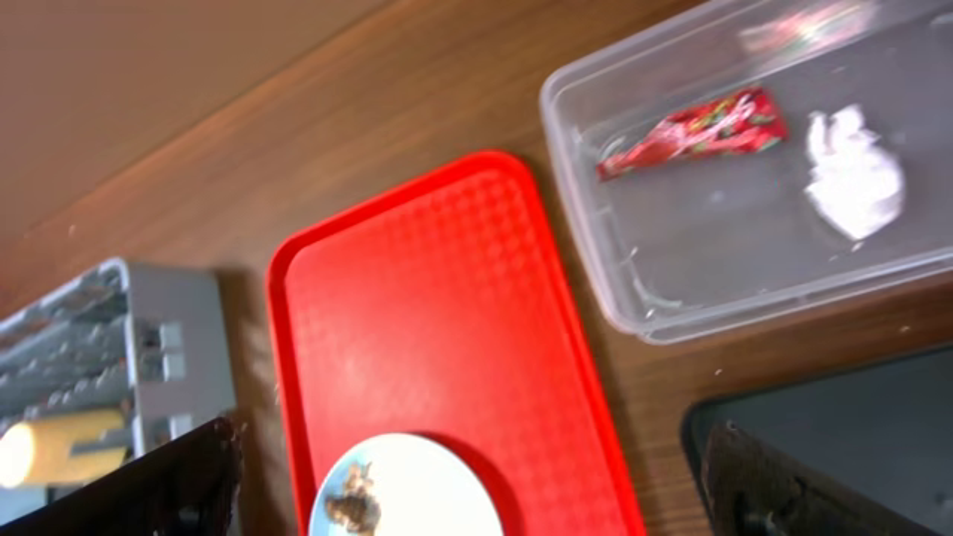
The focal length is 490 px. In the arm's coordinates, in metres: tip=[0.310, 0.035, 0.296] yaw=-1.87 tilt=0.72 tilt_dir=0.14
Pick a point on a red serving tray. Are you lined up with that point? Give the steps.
Red serving tray: at (432, 349)
Where the gripper would land if it went straight down: (611, 388)
Offset right in the image ≈ -0.155 m
Offset up in the image ≈ 0.032 m
Image right, in the arm's axes = (cos(yaw), sin(yaw)) = (cos(-1.87), sin(-1.87)) = (-0.295, -0.956)
Image up, in the arm's axes = (-sin(yaw), cos(yaw)) = (0.956, -0.295)
Move = offset right · image right + offset up · image up = -0.155 · (-0.295, -0.956) + 0.032 · (0.956, -0.295) = (0.076, 0.139) m
New position = tip + move = (0.310, 0.035) + (0.076, 0.139) = (0.386, 0.174) m
Distance to move = √(0.076² + 0.139²) = 0.158 m
Lined up (within 0.02 m)? 0.158 ≥ 0.02, so no
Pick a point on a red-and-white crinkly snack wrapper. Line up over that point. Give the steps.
Red-and-white crinkly snack wrapper: at (733, 125)
Where the gripper would land if it went straight down: (611, 388)
Offset right in the image ≈ 0.102 m
Offset up in the image ≈ 0.197 m
Image right, in the arm's axes = (cos(yaw), sin(yaw)) = (cos(-1.87), sin(-1.87)) = (-0.295, -0.956)
Image up, in the arm's axes = (-sin(yaw), cos(yaw)) = (0.956, -0.295)
Move = offset right · image right + offset up · image up = 0.102 · (-0.295, -0.956) + 0.197 · (0.956, -0.295) = (0.158, -0.156) m
New position = tip + move = (0.310, 0.035) + (0.158, -0.156) = (0.468, -0.121) m
Distance to move = √(0.158² + (-0.156)²) = 0.222 m
Already lined up (within 0.02 m)? 0.222 ≥ 0.02, so no
